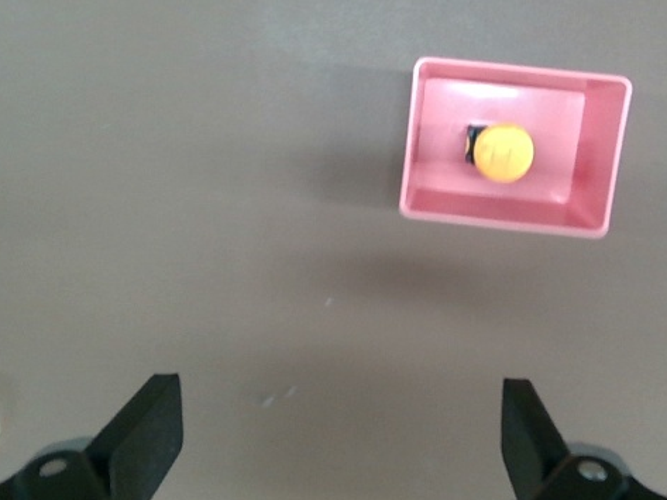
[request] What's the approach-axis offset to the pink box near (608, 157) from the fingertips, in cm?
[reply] 21.7 centimetres along the approach axis.
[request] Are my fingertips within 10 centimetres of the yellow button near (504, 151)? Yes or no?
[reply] no
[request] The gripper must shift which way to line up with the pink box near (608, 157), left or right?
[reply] That's right.
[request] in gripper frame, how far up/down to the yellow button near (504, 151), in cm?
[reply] It's 6.5 centimetres up in the gripper's frame.
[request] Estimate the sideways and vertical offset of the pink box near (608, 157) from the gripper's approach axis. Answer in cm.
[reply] It's 16.8 centimetres right and 6.0 centimetres up in the gripper's frame.
